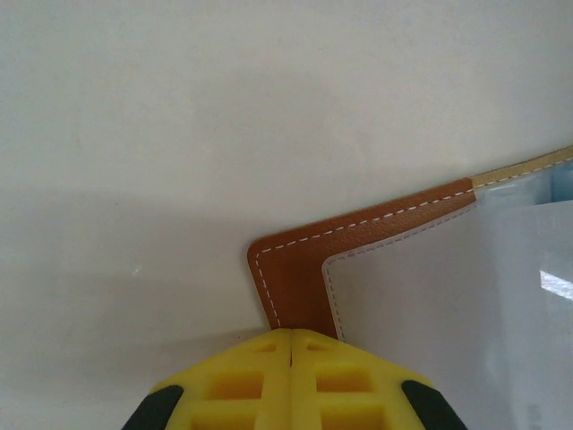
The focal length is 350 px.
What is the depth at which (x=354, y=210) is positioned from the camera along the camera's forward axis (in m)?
0.086

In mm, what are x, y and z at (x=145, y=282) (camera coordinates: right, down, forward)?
(-35, 17, 87)

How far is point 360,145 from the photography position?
3.24 inches

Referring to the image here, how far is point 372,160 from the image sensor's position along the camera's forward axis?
83mm

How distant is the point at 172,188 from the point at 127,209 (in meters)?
0.012

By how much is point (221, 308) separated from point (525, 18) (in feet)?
0.322

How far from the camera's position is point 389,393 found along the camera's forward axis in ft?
0.195

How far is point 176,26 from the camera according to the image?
7.3cm

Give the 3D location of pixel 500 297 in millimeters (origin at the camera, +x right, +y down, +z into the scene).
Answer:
(57, 22, 93)

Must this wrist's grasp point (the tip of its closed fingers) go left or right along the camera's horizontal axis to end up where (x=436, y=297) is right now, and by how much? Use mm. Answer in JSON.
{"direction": "right", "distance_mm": 38}

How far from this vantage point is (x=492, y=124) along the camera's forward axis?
83 millimetres

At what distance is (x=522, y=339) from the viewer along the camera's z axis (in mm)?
96

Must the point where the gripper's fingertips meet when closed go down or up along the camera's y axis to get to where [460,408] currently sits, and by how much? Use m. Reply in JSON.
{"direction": "down", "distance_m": 0.020}

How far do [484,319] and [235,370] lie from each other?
0.068m

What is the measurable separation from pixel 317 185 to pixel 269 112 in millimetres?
20

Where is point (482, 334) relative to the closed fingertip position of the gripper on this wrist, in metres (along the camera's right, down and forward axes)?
(0.052, -0.002, 0.001)

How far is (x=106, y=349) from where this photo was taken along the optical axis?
0.091 metres

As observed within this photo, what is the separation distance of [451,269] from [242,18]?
0.255 feet

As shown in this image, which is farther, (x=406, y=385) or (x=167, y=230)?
(x=167, y=230)

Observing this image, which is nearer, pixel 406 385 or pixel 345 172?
pixel 406 385

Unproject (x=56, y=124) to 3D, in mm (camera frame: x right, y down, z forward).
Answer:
(-50, -20, 76)

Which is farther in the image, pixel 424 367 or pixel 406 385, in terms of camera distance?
pixel 424 367

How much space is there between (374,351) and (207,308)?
46mm

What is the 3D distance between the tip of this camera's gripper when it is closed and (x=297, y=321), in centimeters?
0.8

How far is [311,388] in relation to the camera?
62mm
